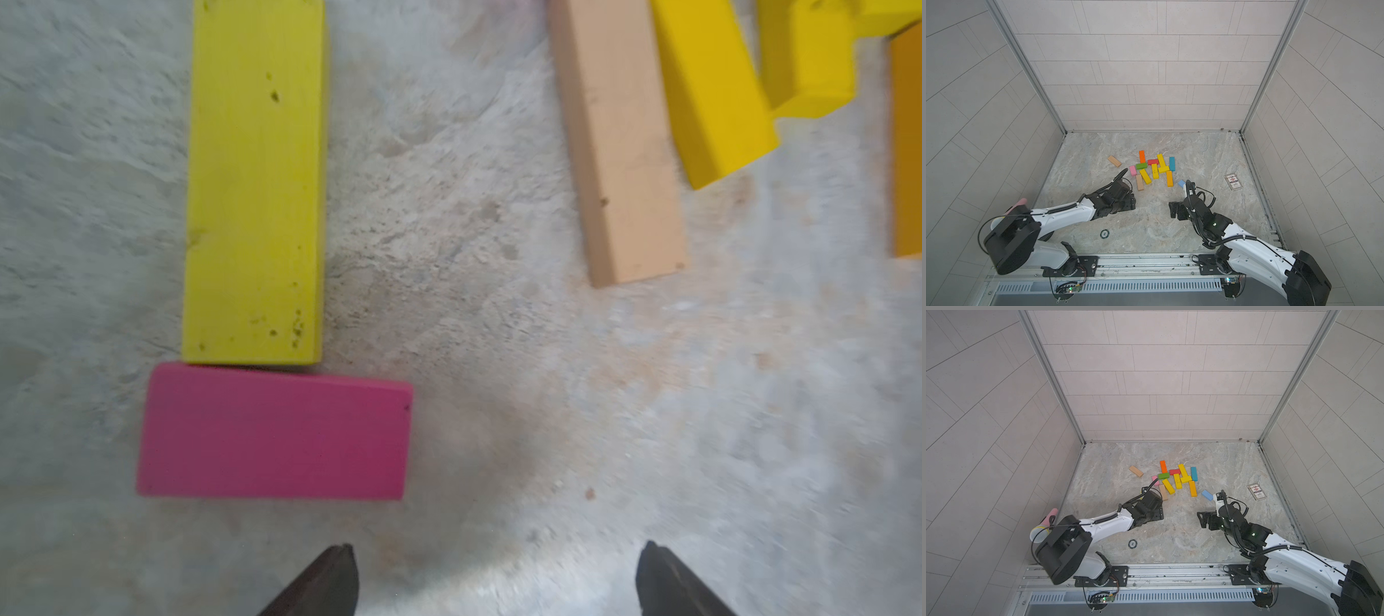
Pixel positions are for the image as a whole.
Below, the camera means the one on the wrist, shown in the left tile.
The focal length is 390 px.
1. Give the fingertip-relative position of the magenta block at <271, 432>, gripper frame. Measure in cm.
left by 5.3, up by 2.9 and forward by 0.9
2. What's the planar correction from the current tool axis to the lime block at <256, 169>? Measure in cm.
left by 5.7 and up by 8.0
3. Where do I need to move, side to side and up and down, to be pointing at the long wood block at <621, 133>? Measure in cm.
right by 3.7 and up by 8.8
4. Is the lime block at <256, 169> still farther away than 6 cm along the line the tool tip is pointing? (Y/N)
N
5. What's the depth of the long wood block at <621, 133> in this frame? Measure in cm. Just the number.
11.6
